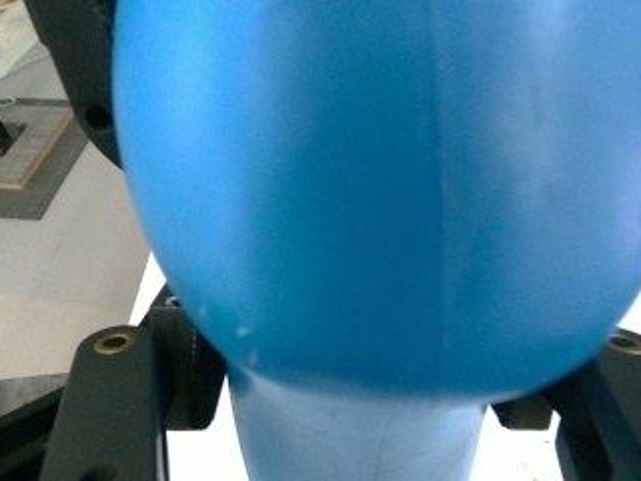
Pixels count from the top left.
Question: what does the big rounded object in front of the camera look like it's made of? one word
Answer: plastic

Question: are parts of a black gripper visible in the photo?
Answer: yes, on both sides

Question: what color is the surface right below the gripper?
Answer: bright white

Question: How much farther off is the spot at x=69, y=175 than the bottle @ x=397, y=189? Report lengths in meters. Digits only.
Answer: 1.305

